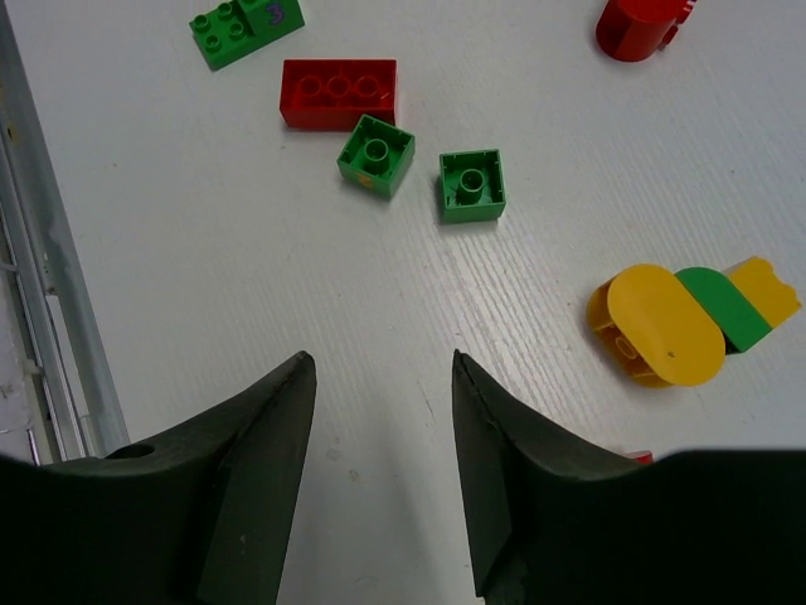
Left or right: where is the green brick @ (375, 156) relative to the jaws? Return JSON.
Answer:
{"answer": "left"}
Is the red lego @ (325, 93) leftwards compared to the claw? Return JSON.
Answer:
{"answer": true}
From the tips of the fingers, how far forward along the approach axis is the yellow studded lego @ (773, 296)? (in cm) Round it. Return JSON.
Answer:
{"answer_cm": 7}
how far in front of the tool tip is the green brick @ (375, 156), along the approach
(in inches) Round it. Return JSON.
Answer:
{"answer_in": 6}
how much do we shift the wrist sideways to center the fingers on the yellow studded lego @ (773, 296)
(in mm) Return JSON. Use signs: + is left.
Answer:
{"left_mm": -183}
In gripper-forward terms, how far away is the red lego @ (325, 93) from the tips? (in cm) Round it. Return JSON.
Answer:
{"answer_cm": 19}
